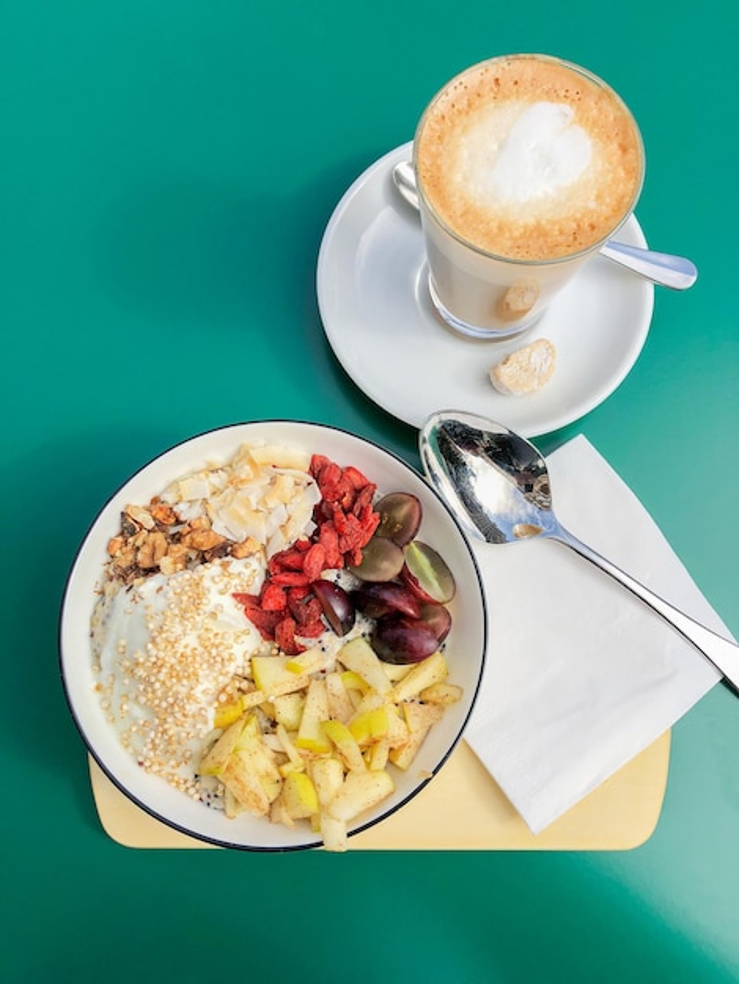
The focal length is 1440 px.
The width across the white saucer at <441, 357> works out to 13.4cm.
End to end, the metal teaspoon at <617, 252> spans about 13.2cm.
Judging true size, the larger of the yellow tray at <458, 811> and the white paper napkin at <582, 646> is the yellow tray.
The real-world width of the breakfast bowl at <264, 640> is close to 16.4cm.
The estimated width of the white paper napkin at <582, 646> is 9.3cm.
